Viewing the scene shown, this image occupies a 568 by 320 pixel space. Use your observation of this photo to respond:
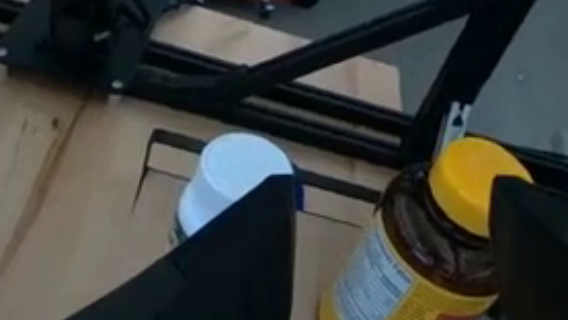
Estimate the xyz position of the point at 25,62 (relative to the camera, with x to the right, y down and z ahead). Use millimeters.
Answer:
(-239, -91, 632)

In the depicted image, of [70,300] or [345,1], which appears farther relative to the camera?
[345,1]

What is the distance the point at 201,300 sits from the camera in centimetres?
6.7

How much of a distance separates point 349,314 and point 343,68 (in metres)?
0.502

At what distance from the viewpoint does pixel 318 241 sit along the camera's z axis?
16.48 inches

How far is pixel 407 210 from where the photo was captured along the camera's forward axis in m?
0.306

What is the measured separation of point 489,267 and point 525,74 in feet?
8.154

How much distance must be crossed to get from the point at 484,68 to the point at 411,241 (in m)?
0.356

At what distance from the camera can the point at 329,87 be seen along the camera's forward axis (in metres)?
0.774

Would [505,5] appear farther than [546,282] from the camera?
Yes

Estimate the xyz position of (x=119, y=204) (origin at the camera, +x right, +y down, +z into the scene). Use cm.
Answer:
(-13.8, 3.6, 58.4)

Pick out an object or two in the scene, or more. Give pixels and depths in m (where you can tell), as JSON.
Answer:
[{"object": "white-capped bottle", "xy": [232, 179]}, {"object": "amber yellow-capped bottle", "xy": [421, 263], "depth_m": 0.297}]

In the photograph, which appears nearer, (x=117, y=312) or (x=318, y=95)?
(x=117, y=312)

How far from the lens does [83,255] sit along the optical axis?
0.540 m

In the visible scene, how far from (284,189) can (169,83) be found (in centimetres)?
58.9

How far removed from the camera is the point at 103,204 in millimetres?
579

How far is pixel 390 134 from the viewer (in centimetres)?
73.4

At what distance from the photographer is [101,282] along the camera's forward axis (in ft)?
1.738
